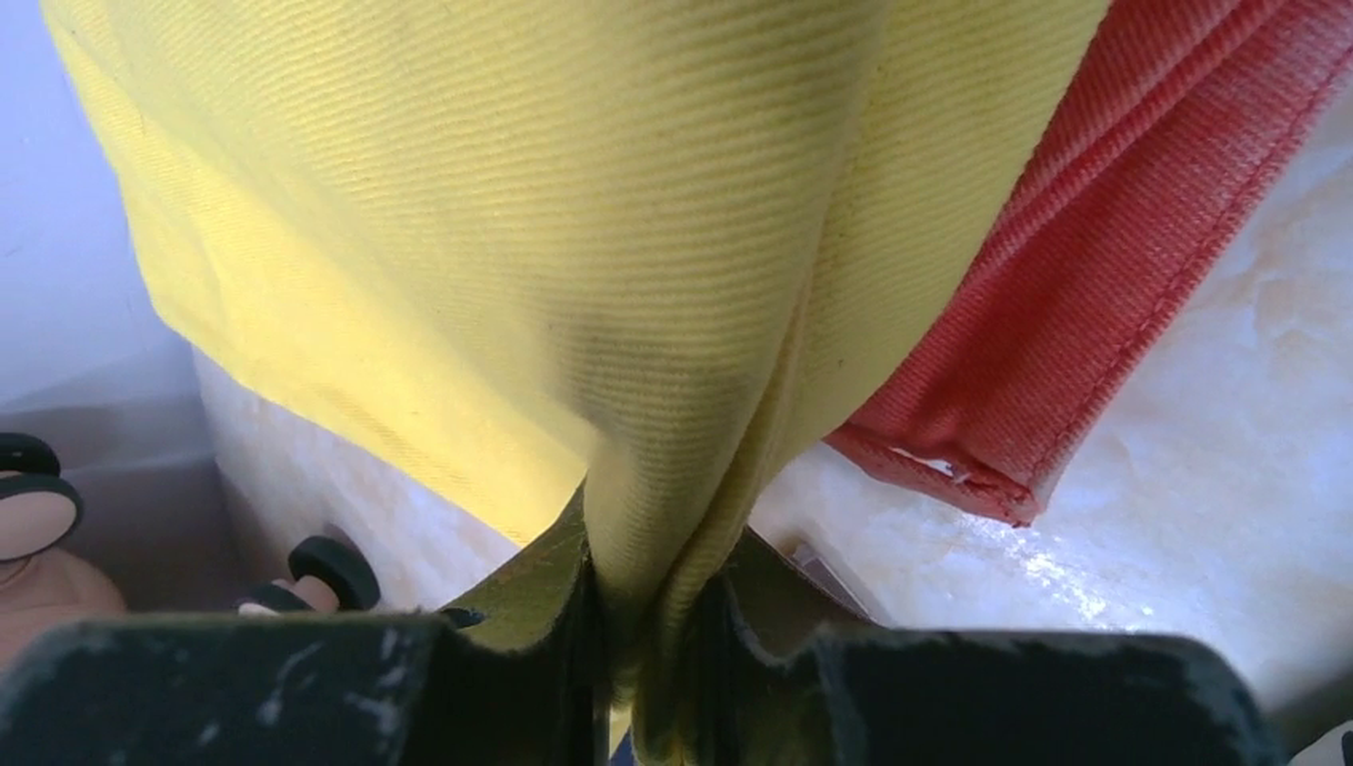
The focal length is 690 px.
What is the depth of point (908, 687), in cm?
3.1
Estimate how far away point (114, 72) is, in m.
0.190
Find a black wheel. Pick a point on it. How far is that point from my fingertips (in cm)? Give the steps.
Where the fingertips would meet: at (658, 483), depth ≈ 14.9 cm
Black wheel: at (321, 559), depth ≈ 36.6 cm
Forward = object depth - fingertip depth = 36.6 - 14.9 = 21.7 cm
Right of the fingertips ≈ -18.6 cm
Down from the fingertips ≈ 7.1 cm
Total distance = sqrt(forward^2 + right^2 + down^2) = sqrt(21.7^2 + (-18.6)^2 + 7.1^2) = 29.4 cm
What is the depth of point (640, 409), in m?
0.088
